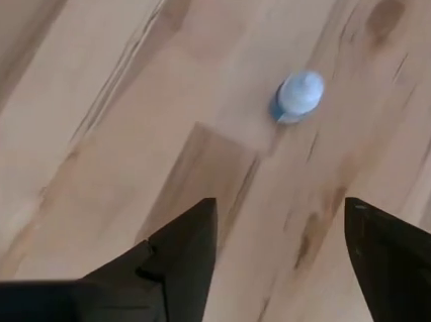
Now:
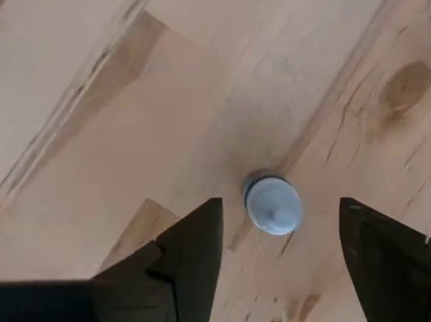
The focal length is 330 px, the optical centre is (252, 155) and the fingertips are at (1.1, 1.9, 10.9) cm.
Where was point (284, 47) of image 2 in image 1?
out of view
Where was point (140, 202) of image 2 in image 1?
[191, 126]
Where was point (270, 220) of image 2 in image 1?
[301, 91]
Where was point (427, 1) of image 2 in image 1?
out of view
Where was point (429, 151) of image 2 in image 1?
[412, 62]
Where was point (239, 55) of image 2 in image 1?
[254, 6]
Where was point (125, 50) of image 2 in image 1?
[169, 10]
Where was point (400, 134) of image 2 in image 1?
[387, 51]
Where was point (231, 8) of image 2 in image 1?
out of view
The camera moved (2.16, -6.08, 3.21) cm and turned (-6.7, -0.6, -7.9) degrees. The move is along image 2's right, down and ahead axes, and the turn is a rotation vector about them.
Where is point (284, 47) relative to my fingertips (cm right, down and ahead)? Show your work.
In image 1: out of view, so can't triangulate
Estimated depth ~ 14.4 cm
Right of the camera = (x - centre x) * depth / focal length = (284 - 252) * 14.4 / 330 = 1.4 cm
Down from the camera = (y - centre y) * depth / focal length = (47 - 155) * 14.4 / 330 = -4.7 cm
Offset = (right, down, depth) - fingertips = (1.4, -4.7, 14.4) - (1.1, 1.9, 10.9) = (0.3, -6.6, 3.5) cm
Is that point where the fingertips would close? no
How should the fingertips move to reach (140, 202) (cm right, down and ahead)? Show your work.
In image 1: (191, 126)
Lens distortion: small
Without the rotation = (191, 126) rotated by (6.7, 0.6, 7.9) degrees = (201, 79)
Shift in y = 79 - 202 = -123 px
Pixels from centre = 79 - 155 = -76 px
Depth = (focal length * move down - pixels from centre * move ahead) / shift = (330 * (-6.08) - (-76) * 3.21) / (-123) = (-2006.4 - (-243.96)) / (-123) = -1762.44 / (-123) = 14.3 cm
Right of the camera = (x - centre x) * depth / focal length = (140 - 252) * 14.3 / 330 = -4.9 cm
Down from the camera = (y - centre y) * depth / focal length = (202 - 155) * 14.3 / 330 = 2.0 cm
Offset = (right, down, depth) - fingertips = (-4.9, 2.0, 14.3) - (1.1, 1.9, 10.9) = (-6.0, 0.1, 3.4) cm
Is that point where the fingertips would close? no
